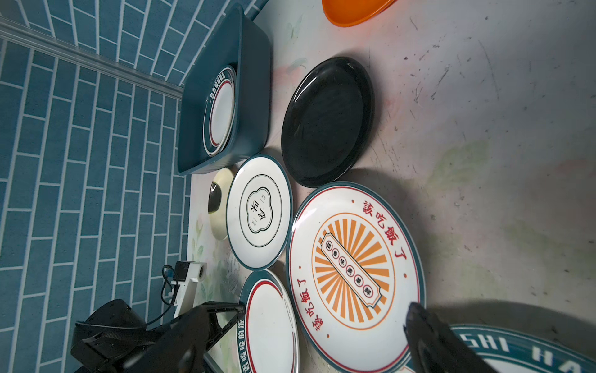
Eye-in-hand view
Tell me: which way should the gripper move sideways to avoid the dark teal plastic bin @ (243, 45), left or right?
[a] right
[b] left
a
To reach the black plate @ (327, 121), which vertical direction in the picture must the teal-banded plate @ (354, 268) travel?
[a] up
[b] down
a
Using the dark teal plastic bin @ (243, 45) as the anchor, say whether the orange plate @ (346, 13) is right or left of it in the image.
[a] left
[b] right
b
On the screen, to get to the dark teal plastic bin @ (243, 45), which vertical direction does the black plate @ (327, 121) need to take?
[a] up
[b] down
a
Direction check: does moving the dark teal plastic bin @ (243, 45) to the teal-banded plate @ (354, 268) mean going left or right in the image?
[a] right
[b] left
a
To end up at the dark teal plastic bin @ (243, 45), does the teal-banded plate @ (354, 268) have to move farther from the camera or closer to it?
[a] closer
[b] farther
b
